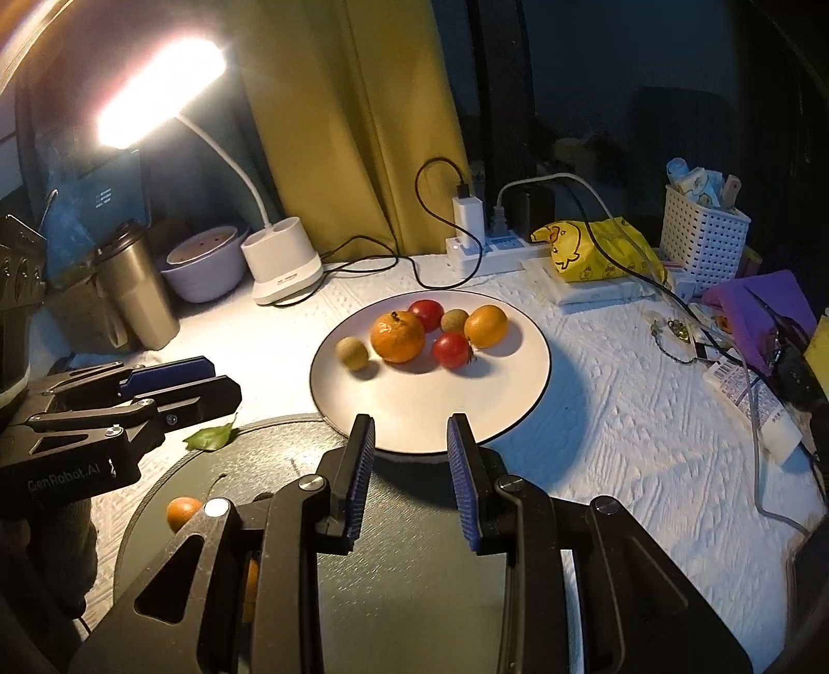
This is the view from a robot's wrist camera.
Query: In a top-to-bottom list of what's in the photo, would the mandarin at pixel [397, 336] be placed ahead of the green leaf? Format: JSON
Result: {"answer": "yes"}
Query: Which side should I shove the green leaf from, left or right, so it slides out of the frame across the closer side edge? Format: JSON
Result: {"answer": "right"}
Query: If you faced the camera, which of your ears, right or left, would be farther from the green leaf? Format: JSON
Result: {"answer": "left"}
